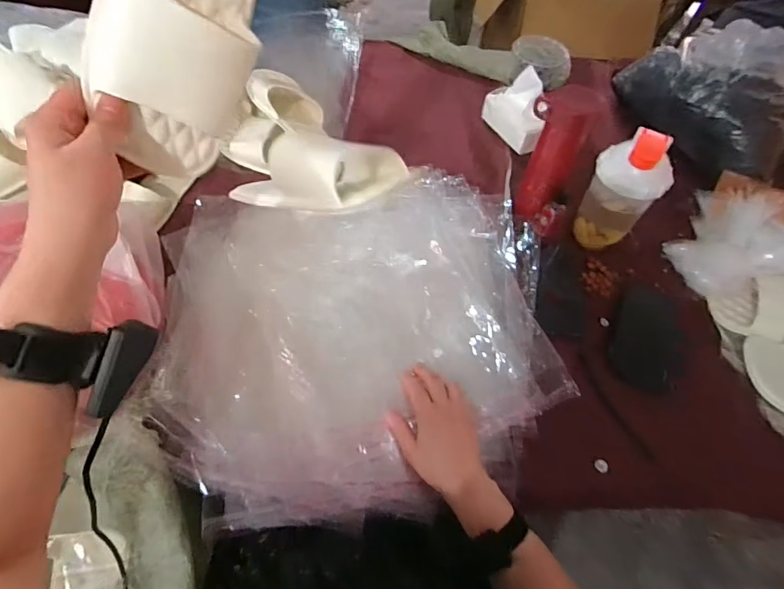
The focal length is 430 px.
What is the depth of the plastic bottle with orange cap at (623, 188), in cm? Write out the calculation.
Endpoints: (671, 137), (575, 240)
Physical size: about 21.4 cm
Size in pixels = sqrt((671 - 575)^2 + (240 - 137)^2) = 141 px
Depth = focal length * physical size / size in pixels = 430 * 21.4 / 141 = 65.3 cm
